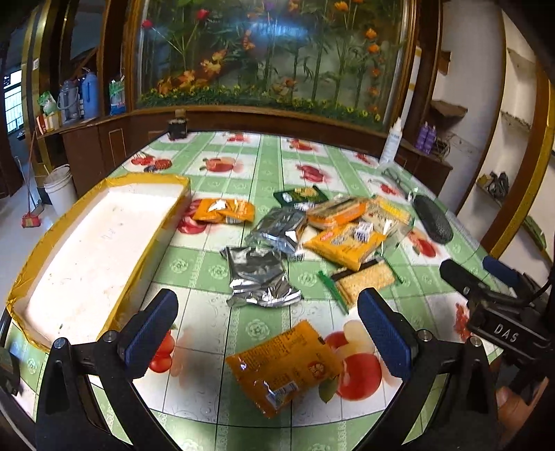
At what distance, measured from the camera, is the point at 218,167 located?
439 millimetres

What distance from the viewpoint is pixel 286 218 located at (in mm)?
273

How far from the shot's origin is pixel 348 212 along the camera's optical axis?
0.963 ft

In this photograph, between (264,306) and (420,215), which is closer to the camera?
(264,306)

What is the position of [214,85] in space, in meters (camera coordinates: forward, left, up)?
(1.082, 0.321, 0.872)

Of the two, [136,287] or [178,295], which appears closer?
[136,287]

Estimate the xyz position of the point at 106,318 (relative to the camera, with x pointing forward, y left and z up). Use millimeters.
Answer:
(161, 167, -95)

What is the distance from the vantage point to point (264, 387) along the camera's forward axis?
137 mm

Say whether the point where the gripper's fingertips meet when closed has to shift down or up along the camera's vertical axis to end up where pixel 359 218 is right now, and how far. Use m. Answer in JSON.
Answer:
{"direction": "up", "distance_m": 0.050}

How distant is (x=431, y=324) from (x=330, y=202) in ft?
0.799

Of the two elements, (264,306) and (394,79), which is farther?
(394,79)

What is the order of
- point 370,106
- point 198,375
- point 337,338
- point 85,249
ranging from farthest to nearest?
1. point 370,106
2. point 85,249
3. point 337,338
4. point 198,375

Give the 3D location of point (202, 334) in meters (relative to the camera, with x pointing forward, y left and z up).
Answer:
(0.177, 0.060, -0.101)

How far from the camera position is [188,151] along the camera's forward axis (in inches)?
19.61

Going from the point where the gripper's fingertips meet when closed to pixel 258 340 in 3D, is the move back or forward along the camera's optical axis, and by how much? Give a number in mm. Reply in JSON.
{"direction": "forward", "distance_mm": 50}

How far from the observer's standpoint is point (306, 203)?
1.131ft

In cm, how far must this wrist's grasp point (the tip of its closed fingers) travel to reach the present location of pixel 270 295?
7.3

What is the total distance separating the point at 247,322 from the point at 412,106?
1.799 metres

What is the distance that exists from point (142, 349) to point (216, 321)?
0.133 m

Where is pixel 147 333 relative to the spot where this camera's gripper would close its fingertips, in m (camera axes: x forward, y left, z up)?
(-0.060, 0.049, -0.009)

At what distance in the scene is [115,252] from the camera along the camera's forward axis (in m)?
0.229

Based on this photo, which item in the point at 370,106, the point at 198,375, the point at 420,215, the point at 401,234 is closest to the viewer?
the point at 198,375

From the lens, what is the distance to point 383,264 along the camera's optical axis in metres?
0.248

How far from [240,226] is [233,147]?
1.057ft

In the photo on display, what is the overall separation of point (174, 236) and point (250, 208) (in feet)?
0.380

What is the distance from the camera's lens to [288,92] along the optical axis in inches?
44.70

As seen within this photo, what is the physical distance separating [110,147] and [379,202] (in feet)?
5.064
